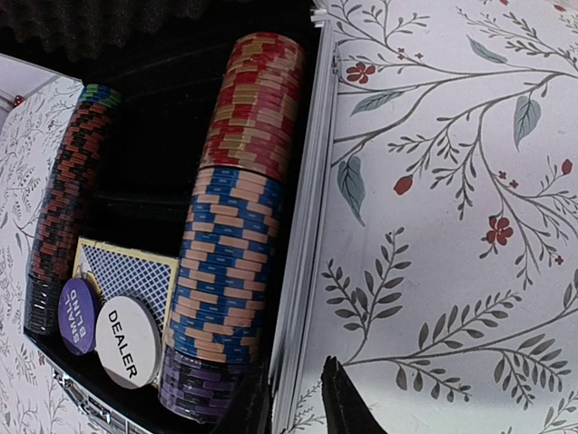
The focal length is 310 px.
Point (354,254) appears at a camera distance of thirteen centimetres.
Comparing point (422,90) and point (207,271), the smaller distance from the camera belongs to point (207,271).
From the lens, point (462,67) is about thirteen centimetres away.
